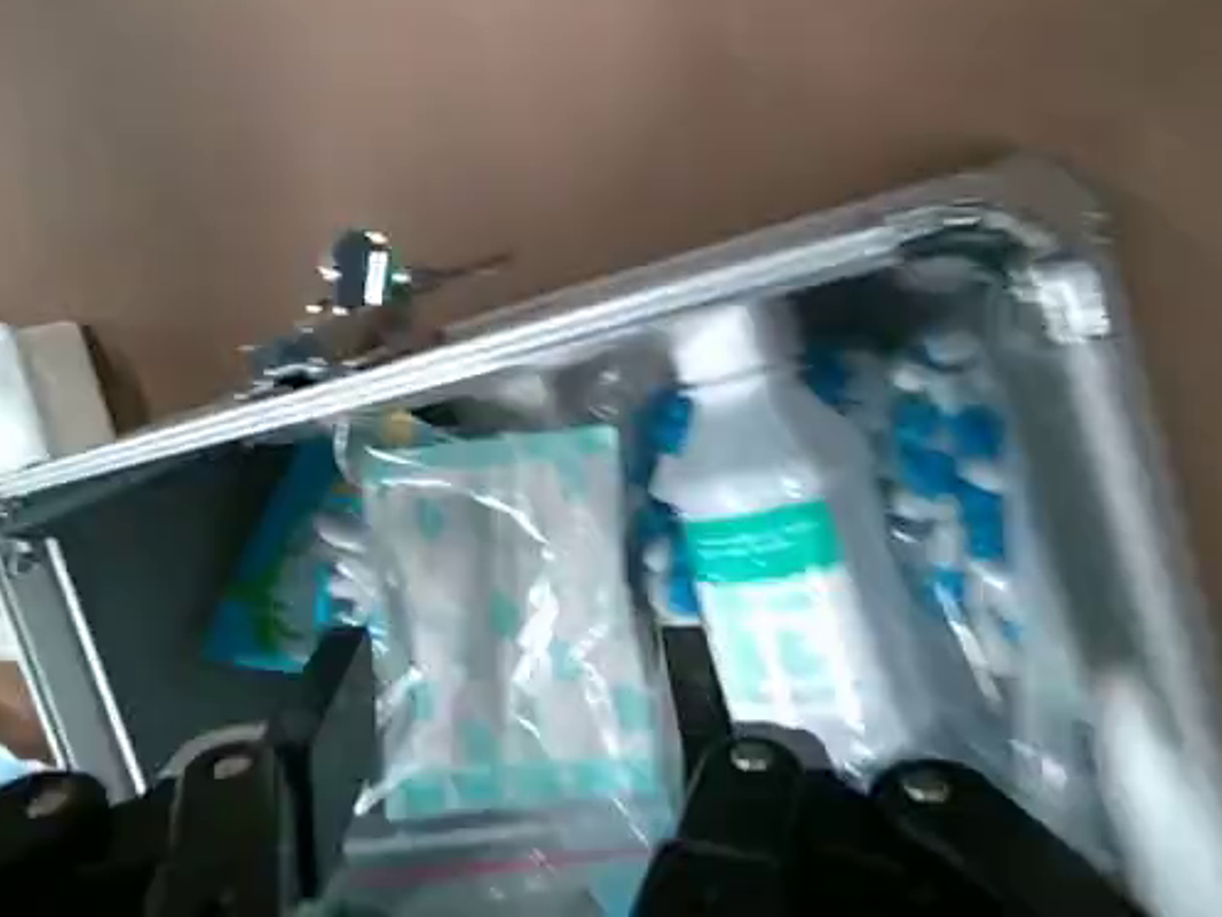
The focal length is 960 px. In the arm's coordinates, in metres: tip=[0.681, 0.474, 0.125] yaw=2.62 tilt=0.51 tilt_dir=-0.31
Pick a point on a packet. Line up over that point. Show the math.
Packet: pixel (496, 644)
Spot straight below the gripper: (673, 521)
Offset right in the picture ≈ -0.040 m
Offset up in the picture ≈ -0.036 m
Picture right, in the arm's axes = (cos(yaw), sin(yaw)) = (cos(2.62), sin(2.62)) = (-0.867, 0.498)
Picture up, in the arm's axes = (-sin(yaw), cos(yaw)) = (-0.498, -0.867)
Move = offset right × picture right + offset up × picture up = -0.040 × (-0.867, 0.498) + (-0.036) × (-0.498, -0.867) = (0.053, 0.011) m
New position = tip + move = (0.681, 0.474) + (0.053, 0.011) = (0.734, 0.485) m
Length of the move = √(0.053² + 0.011²) = 0.054 m
Already lined up (within 0.02 m)? 0.054 ≥ 0.02, so no
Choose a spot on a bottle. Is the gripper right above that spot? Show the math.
Bottle: pixel (760, 560)
Spot straight below the gripper: (673, 521)
Offset right in the picture ≈ 0.021 m
Offset up in the picture ≈ -0.003 m
Picture right, in the arm's axes = (cos(yaw), sin(yaw)) = (cos(2.62), sin(2.62)) = (-0.867, 0.498)
Picture up, in the arm's axes = (-sin(yaw), cos(yaw)) = (-0.498, -0.867)
Move = offset right × picture right + offset up × picture up = 0.021 × (-0.867, 0.498) + (-0.003) × (-0.498, -0.867) = (-0.017, 0.013) m
New position = tip + move = (0.681, 0.474) + (-0.017, 0.013) = (0.664, 0.487) m
Length of the move = √((-0.017)² + 0.013²) = 0.021 m
Lined up (within 0.02 m)? 0.021 ≥ 0.02, so no
